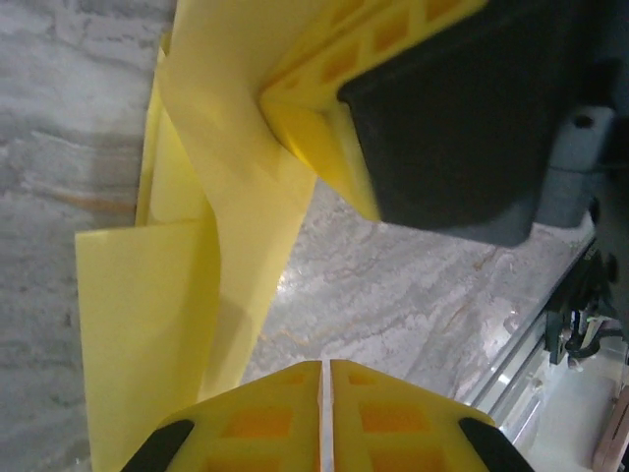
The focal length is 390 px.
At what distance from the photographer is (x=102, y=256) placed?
7.9cm

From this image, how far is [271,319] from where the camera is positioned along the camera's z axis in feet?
0.382

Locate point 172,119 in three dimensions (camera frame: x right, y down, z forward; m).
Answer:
(-0.032, -0.026, 0.084)

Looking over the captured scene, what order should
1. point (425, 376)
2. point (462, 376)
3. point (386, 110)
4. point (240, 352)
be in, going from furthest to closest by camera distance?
1. point (462, 376)
2. point (425, 376)
3. point (240, 352)
4. point (386, 110)

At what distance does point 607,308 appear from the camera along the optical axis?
0.349 metres

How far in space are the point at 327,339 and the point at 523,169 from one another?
8.9 centimetres

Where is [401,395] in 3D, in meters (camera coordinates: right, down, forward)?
(0.015, 0.029, 0.071)

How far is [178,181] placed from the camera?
87mm

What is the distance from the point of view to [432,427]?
6.1cm

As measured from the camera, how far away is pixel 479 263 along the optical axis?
20.8cm

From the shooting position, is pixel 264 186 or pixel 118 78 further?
pixel 264 186

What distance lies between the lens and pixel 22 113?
0.223 feet

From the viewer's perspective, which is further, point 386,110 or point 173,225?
point 173,225

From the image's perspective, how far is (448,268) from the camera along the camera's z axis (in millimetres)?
186

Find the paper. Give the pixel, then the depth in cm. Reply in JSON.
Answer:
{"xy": [148, 314], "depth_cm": 8.7}

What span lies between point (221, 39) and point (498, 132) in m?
0.065

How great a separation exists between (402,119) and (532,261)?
0.241 metres
